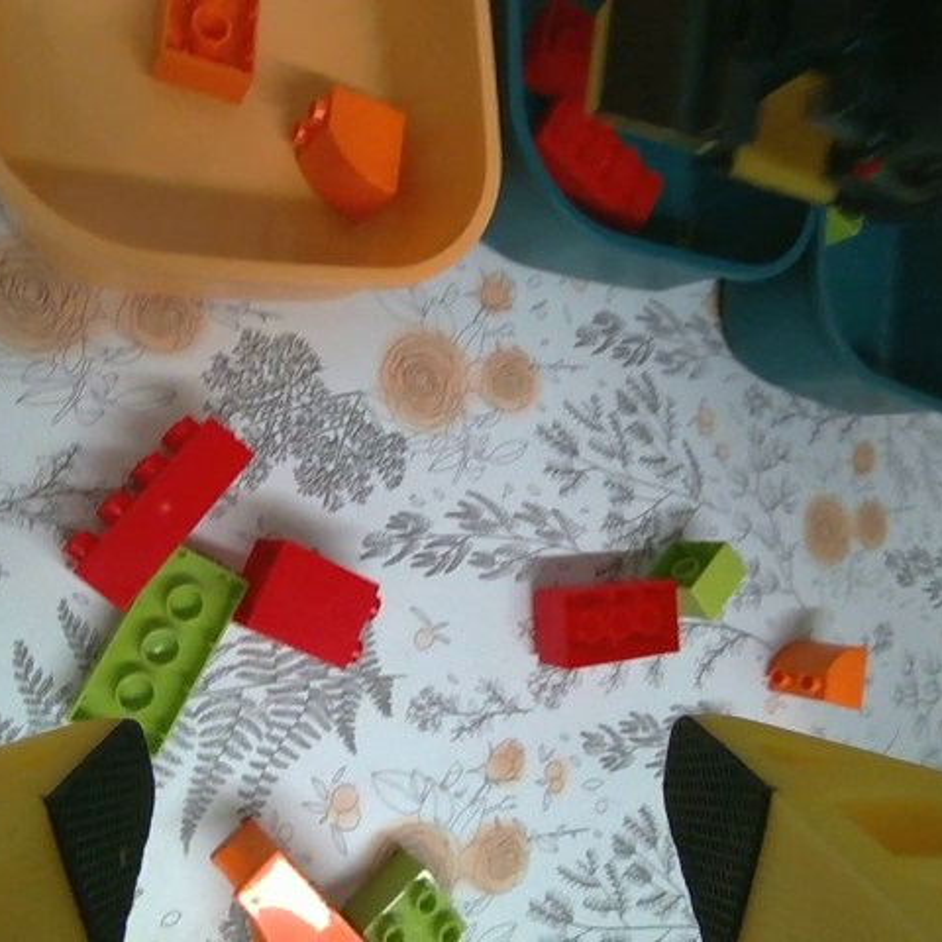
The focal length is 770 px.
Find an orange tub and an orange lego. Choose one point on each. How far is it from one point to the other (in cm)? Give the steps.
Orange tub: at (148, 185), depth ≈ 26.6 cm
Orange lego: at (350, 138), depth ≈ 26.9 cm
Gap across the image ≈ 7.3 cm
Depth gap = 26.9 - 26.6 = 0.3 cm
Total distance = √(gap across the image² + depth gap²) = √(7.3² + 0.3²) = 7.3 cm
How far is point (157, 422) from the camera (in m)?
0.265
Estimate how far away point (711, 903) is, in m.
0.082
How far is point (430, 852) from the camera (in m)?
0.300
